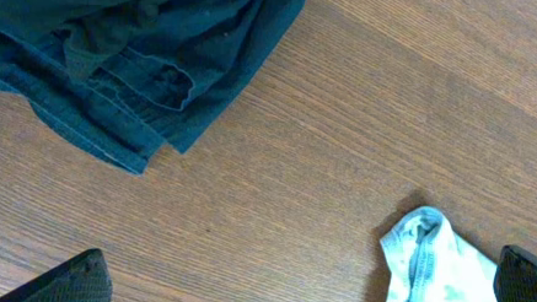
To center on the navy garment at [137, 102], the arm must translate left.
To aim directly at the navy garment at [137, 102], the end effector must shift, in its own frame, down.
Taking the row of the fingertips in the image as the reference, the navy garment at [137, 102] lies above it.
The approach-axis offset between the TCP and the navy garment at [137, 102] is 6.2 inches.
